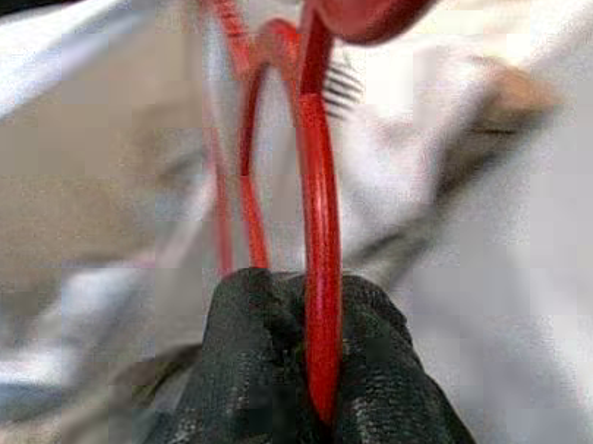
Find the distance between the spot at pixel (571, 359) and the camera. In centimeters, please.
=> Approx. 20.7 centimeters
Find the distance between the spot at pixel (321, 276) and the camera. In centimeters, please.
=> Approx. 6.9 centimeters
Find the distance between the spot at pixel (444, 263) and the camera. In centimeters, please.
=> Approx. 28.7 centimeters
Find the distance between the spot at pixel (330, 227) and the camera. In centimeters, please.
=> Approx. 7.1 centimeters
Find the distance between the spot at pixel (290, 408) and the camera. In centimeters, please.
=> Approx. 6.0 centimeters
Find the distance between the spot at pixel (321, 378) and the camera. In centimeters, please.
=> Approx. 6.6 centimeters
